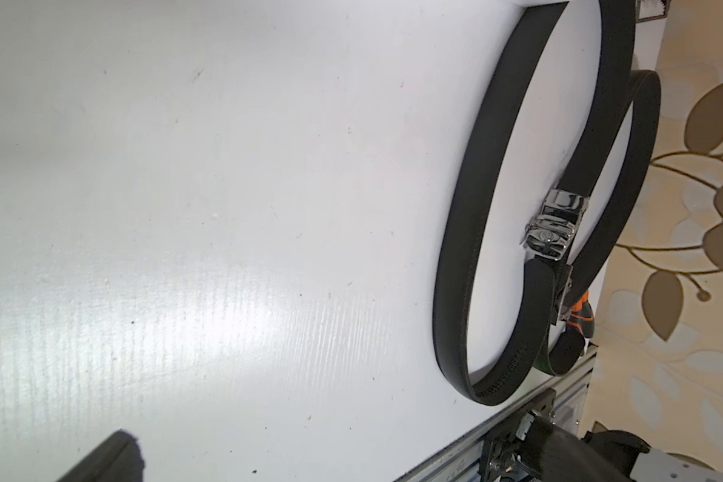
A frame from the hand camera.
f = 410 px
Operator: Counting pixel columns from the left edge, does the silver buckle come before the middle column?
Robot: no
Operator: If the gripper sweeps from the far right of the camera view to the far left, does it pass the silver buckle after or before passing its current position?
Robot: before
